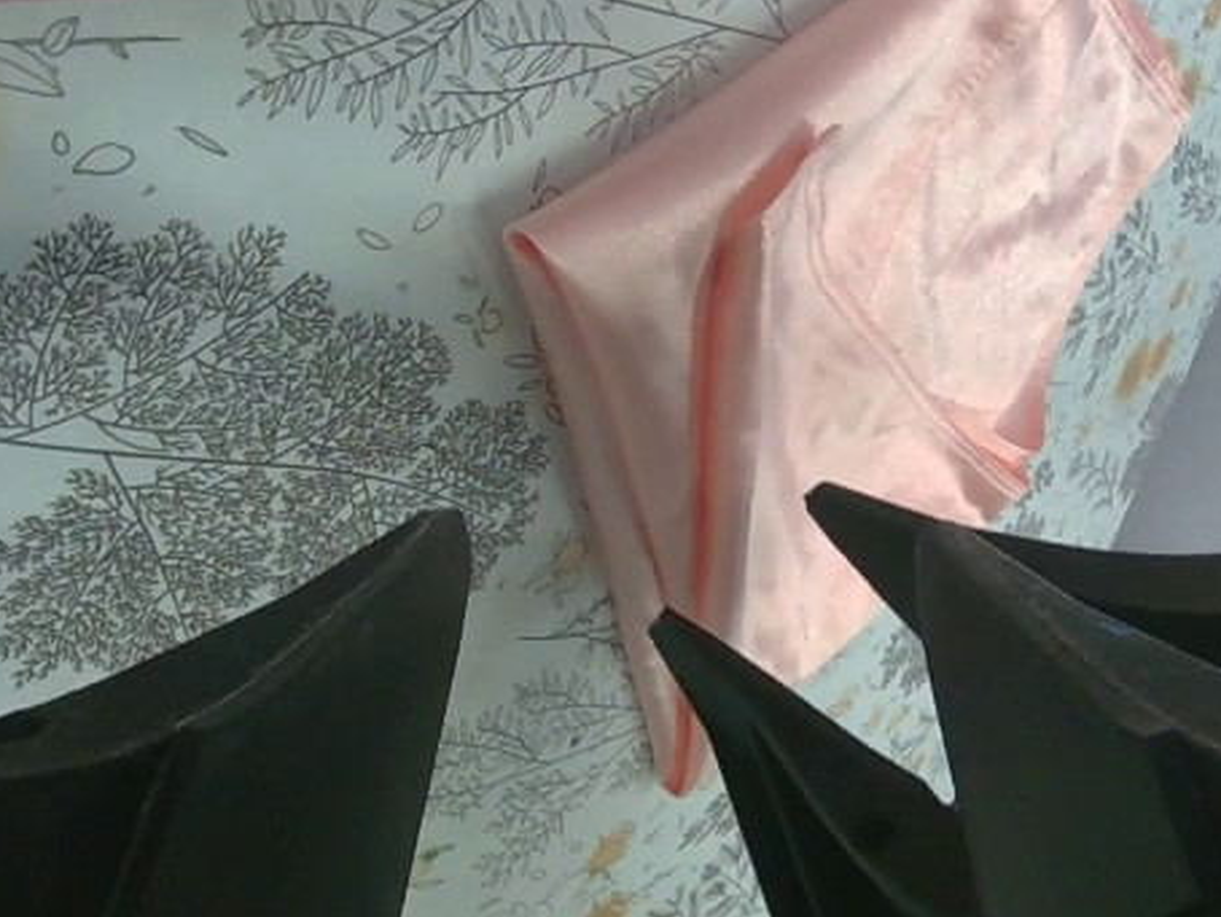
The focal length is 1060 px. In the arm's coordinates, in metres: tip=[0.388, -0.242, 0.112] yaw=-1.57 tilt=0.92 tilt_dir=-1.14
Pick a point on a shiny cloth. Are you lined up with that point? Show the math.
Shiny cloth: pixel (816, 283)
Going straight down, the gripper lands at: (331, 351)
Gap right in the picture ≈ 0.149 m
Gap up in the picture ≈ -0.033 m (measured in the arm's xy plane; from this camera angle, the point appears above the landing spot)
Picture right, in the arm's axes = (cos(yaw), sin(yaw)) = (cos(-1.57), sin(-1.57)) = (0.001, -1.000)
Picture up, in the arm's axes = (-sin(yaw), cos(yaw)) = (1.000, 0.001)
Move = gap right · picture right + gap up · picture up = 0.149 · (0.001, -1.000) + (-0.033) · (1.000, 0.001) = (-0.033, -0.149) m
Target = tip + move = (0.388, -0.242) + (-0.033, -0.149) = (0.355, -0.391) m
Length of the move = √((-0.033)² + (-0.149)²) = 0.153 m
Lined up (within 0.02 m)? 0.153 ≥ 0.02, so no
